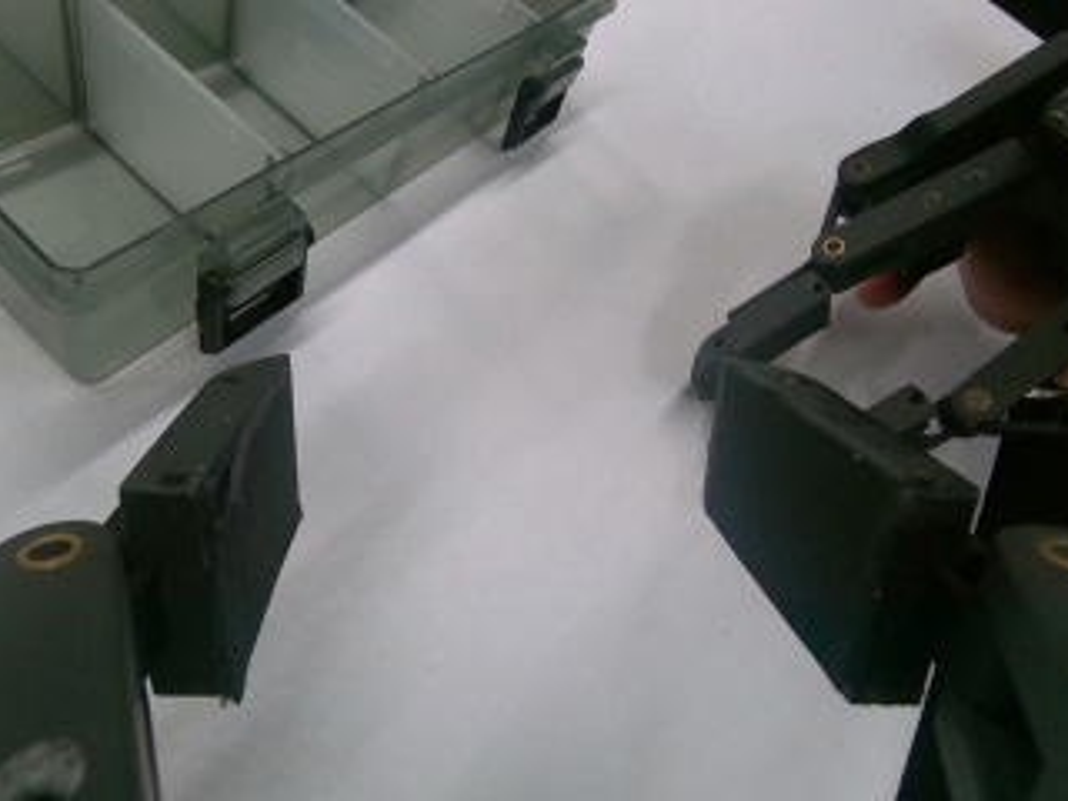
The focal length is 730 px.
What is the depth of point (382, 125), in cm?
16.2
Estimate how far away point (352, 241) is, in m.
0.19
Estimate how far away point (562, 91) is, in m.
0.22
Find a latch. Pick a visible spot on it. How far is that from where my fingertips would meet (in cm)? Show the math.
Where the fingertips would meet: at (495, 413), depth ≈ 11.2 cm
Latch: at (255, 258), depth ≈ 14.3 cm
Ahead = object depth − fingertip depth = 14.3 − 11.2 = 3.1 cm
Right of the fingertips ≈ -4.4 cm
Down from the fingertips ≈ -3.0 cm
Distance = √(ahead² + right² + down²) = √(3.1² + (-4.4)² + (-3.0)²) = 6.2 cm
